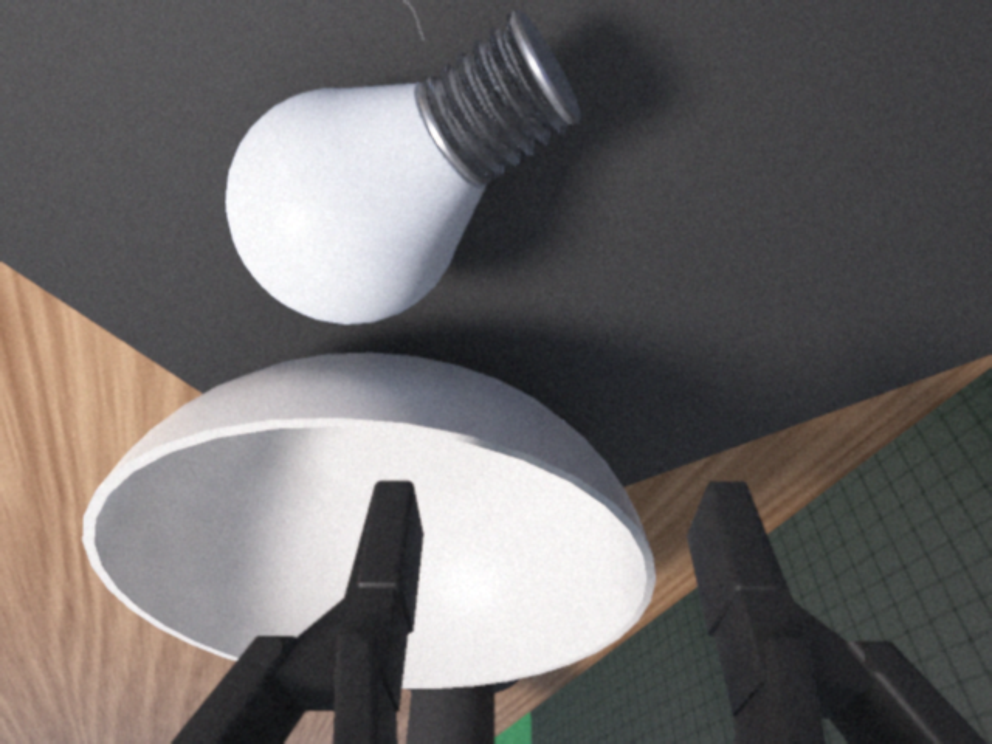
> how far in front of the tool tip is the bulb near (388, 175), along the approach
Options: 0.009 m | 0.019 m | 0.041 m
0.041 m
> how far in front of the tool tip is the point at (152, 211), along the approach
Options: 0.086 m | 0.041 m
0.086 m
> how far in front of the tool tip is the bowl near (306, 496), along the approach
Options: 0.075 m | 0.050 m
0.075 m
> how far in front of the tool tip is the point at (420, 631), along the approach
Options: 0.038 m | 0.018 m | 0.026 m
0.038 m
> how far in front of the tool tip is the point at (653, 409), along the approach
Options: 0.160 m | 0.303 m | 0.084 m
0.084 m
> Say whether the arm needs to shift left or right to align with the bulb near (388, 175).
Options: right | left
left
